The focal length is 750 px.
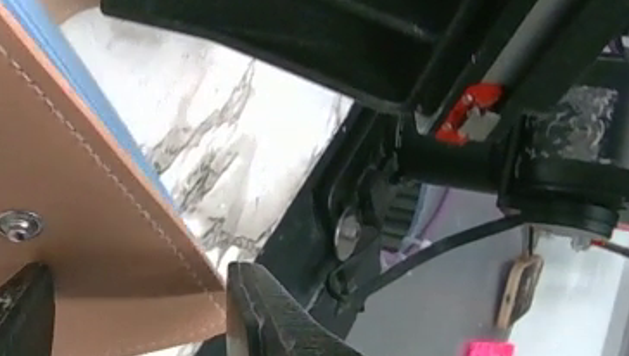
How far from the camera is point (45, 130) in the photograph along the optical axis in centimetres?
11.3

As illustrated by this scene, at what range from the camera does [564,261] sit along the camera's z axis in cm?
283.8

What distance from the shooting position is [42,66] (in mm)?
105

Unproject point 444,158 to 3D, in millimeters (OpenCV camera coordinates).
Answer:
(69, -11, 431)

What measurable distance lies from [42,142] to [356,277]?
337 mm

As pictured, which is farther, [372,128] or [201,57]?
[372,128]

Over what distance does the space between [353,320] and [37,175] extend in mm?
353

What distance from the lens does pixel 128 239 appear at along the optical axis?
135mm

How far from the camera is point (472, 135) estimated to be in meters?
0.18

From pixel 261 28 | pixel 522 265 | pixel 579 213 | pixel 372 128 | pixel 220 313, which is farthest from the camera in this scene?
pixel 522 265

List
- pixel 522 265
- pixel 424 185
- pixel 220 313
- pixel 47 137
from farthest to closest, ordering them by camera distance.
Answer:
pixel 522 265, pixel 424 185, pixel 220 313, pixel 47 137

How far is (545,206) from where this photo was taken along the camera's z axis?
39.7cm

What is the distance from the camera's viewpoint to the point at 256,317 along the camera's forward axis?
0.360 ft

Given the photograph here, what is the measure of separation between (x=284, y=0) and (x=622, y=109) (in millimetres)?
253

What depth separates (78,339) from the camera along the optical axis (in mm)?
155

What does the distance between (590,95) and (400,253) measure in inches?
6.54

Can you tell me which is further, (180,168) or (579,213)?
(579,213)

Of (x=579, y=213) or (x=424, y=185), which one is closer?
(x=579, y=213)

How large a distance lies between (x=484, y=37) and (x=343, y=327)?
0.995ft

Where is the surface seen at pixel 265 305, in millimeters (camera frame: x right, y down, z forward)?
(-8, 20, 116)

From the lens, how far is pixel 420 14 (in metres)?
0.17

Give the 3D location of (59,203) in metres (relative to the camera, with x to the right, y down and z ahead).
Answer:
(-0.045, 0.004, 0.126)
